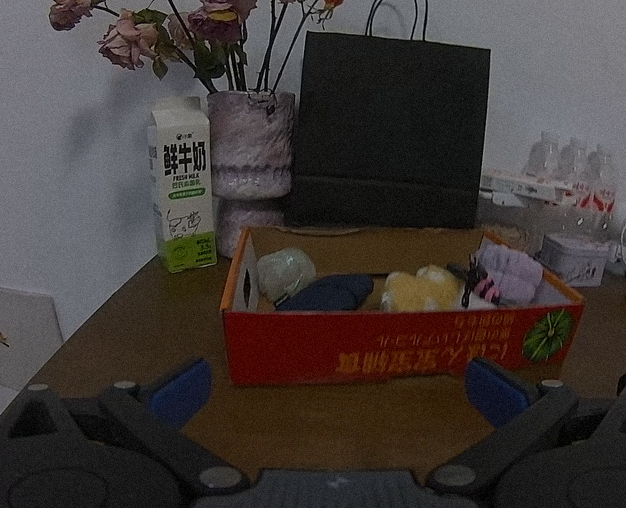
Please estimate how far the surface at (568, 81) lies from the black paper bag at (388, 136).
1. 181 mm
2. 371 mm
2
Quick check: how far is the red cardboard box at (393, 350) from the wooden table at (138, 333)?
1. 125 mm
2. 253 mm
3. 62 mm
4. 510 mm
2
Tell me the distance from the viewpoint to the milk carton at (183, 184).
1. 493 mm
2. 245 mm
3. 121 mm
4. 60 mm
1
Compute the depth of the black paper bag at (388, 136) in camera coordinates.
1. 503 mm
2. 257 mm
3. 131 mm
1
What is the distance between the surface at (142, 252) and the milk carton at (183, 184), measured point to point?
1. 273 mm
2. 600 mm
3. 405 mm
1
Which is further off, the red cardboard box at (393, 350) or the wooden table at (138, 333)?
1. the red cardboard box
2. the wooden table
2
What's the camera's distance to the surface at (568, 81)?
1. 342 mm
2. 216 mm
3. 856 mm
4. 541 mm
4
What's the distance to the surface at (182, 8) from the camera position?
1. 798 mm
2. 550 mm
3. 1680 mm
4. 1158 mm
2
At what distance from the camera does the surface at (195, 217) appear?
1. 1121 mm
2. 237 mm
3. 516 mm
3
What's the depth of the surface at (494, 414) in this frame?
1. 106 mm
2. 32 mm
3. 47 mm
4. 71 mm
1
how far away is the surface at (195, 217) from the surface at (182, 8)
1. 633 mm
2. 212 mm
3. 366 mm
3
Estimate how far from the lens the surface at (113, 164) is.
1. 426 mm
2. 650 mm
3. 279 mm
2
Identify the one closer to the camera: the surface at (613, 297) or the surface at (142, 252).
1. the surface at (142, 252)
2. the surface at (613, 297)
2
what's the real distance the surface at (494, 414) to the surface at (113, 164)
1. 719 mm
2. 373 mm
1
